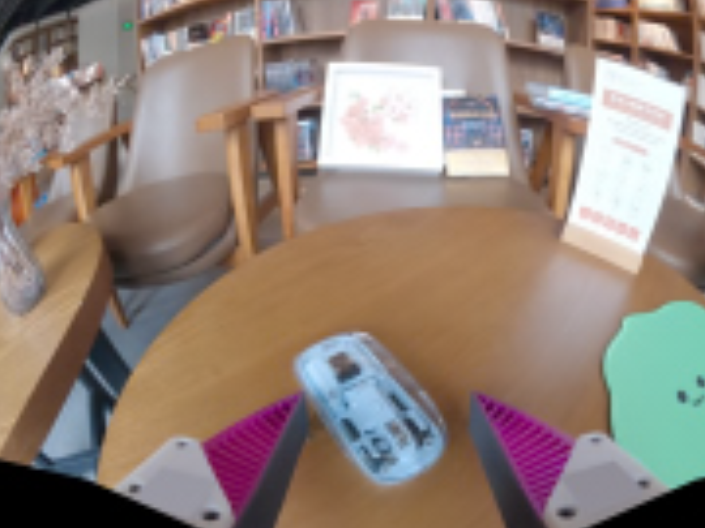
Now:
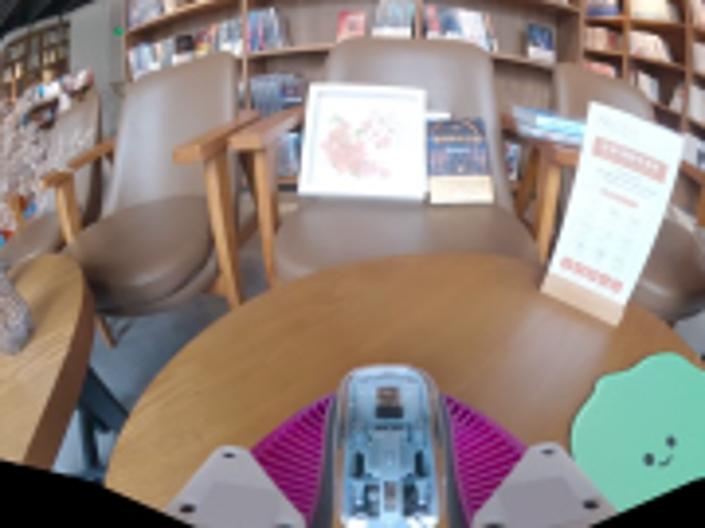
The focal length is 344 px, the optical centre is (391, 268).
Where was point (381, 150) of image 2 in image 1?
[399, 125]
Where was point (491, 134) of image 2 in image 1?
[506, 111]
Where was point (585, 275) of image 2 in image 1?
[603, 224]
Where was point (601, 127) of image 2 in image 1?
[609, 80]
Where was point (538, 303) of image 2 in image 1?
[559, 251]
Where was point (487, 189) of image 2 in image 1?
[503, 162]
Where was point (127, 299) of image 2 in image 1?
[144, 267]
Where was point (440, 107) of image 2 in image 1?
[455, 85]
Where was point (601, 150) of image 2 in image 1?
[610, 101]
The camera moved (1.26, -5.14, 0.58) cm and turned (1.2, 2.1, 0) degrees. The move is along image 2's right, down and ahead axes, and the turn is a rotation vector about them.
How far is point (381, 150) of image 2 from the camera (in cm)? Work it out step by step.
In image 1: (399, 125)
Lens distortion: too large to triangulate
Depth by eye ≈ 78.8 cm
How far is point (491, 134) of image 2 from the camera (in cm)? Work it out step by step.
In image 1: (506, 111)
Lens distortion: too large to triangulate
Depth by eye ≈ 80.9 cm
